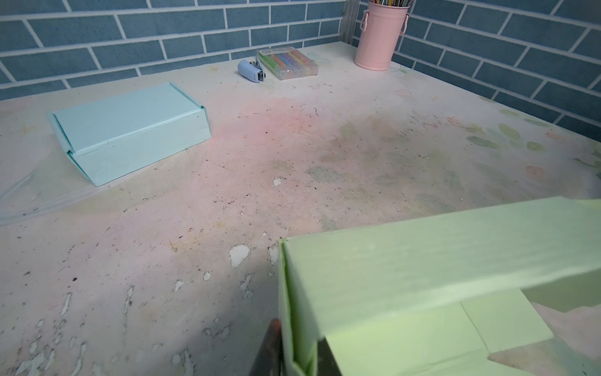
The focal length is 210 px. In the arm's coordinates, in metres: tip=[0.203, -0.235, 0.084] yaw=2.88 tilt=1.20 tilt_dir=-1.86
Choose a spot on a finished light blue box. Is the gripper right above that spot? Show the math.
Finished light blue box: pixel (117, 133)
Going straight down, the gripper lands at: (280, 360)
Error right in the image ≈ -0.194 m
Error up in the image ≈ 0.194 m
Image right, in the arm's axes = (cos(yaw), sin(yaw)) = (cos(2.88), sin(2.88)) = (-0.966, 0.259)
Image up, in the arm's axes = (-sin(yaw), cos(yaw)) = (-0.259, -0.966)
Move = error right × image right + error up × image up = -0.194 × (-0.966, 0.259) + 0.194 × (-0.259, -0.966) = (0.137, -0.238) m
New position = tip + move = (0.203, -0.235) + (0.137, -0.238) = (0.340, -0.473) m
Distance to move = √(0.137² + (-0.238)²) = 0.275 m
Lined up (within 0.02 m)? 0.275 ≥ 0.02, so no
